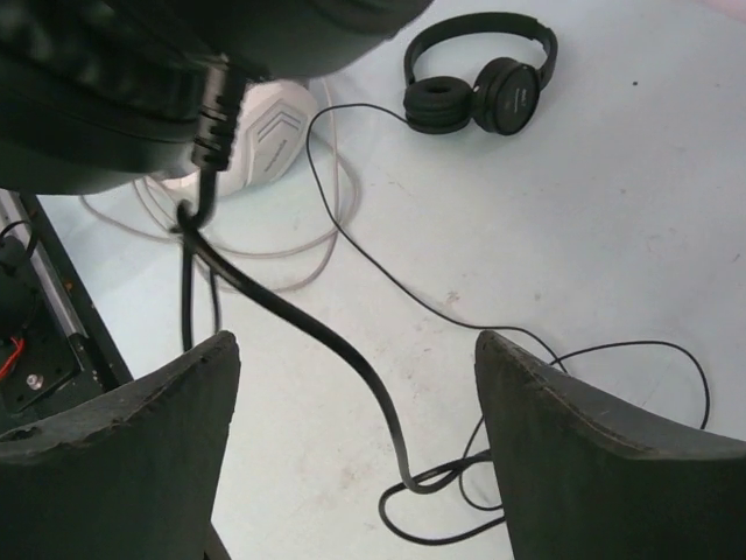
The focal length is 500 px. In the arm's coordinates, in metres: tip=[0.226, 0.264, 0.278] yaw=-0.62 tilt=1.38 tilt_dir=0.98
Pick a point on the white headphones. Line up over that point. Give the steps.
White headphones: pixel (279, 102)
Where the gripper would land: (419, 467)
Error right in the image ≈ -0.100 m
Error up in the image ≈ 0.302 m
Image right, in the arm's axes = (cos(yaw), sin(yaw)) = (cos(-0.62), sin(-0.62)) = (0.814, -0.581)
Image up, in the arm's axes = (-sin(yaw), cos(yaw)) = (0.581, 0.814)
Move = error right × image right + error up × image up = -0.100 × (0.814, -0.581) + 0.302 × (0.581, 0.814) = (0.094, 0.304) m
Goal = tip + move = (0.226, 0.264) + (0.094, 0.304) = (0.320, 0.568) m
Distance to move = √(0.094² + 0.304²) = 0.318 m
Already lined up (within 0.02 m)? 0.318 ≥ 0.02, so no
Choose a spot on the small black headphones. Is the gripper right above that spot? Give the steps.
Small black headphones: pixel (444, 102)
Where the gripper would land: (419, 467)
Error right in the image ≈ 0.049 m
Error up in the image ≈ 0.320 m
Image right, in the arm's axes = (cos(yaw), sin(yaw)) = (cos(-0.62), sin(-0.62)) = (0.814, -0.581)
Image up, in the arm's axes = (-sin(yaw), cos(yaw)) = (0.581, 0.814)
Move = error right × image right + error up × image up = 0.049 × (0.814, -0.581) + 0.320 × (0.581, 0.814) = (0.226, 0.232) m
Goal = tip + move = (0.226, 0.264) + (0.226, 0.232) = (0.452, 0.496) m
Distance to move = √(0.226² + 0.232²) = 0.324 m
Lined up (within 0.02 m)? 0.324 ≥ 0.02, so no
